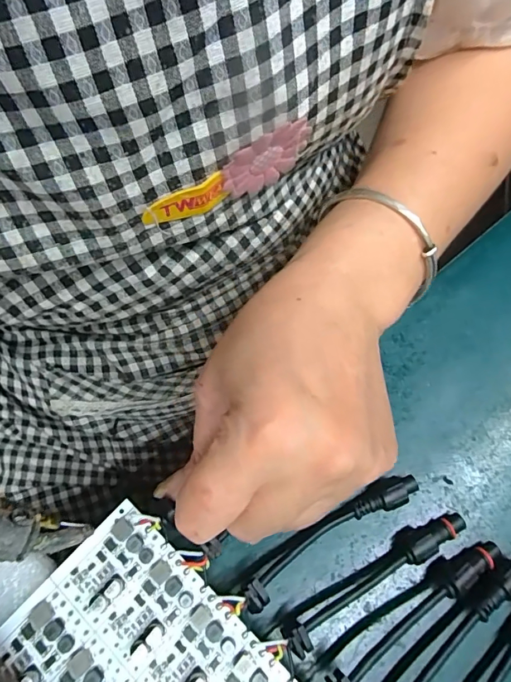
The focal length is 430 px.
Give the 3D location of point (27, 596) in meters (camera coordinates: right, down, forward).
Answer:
(-0.091, 0.102, 0.173)

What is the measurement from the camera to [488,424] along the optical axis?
22.3 centimetres

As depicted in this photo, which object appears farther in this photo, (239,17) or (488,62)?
(488,62)

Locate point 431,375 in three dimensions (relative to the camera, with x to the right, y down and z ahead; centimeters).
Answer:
(9.4, 1.8, 23.1)

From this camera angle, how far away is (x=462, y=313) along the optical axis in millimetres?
245

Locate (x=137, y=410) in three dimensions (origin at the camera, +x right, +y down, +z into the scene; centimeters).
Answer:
(-8.2, 4.8, 30.0)

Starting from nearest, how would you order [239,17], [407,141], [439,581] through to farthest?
[239,17] < [439,581] < [407,141]

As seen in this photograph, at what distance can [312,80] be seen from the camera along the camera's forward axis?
5.91 inches

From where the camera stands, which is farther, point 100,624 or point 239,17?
point 100,624

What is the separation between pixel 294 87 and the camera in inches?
5.83

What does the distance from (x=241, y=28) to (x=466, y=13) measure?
0.455ft

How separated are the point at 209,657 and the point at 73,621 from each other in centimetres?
5.5

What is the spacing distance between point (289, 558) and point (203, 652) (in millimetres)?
48

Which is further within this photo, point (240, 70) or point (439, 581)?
point (439, 581)

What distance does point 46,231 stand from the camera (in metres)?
0.163

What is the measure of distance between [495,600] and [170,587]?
5.36 inches

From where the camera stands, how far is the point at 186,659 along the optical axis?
0.548 ft

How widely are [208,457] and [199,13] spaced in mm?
131

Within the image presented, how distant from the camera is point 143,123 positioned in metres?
0.136

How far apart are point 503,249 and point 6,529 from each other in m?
0.282

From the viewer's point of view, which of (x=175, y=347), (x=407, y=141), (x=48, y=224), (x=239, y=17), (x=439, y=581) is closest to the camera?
(x=239, y=17)

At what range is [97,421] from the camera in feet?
1.029

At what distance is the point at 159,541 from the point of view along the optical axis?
184mm
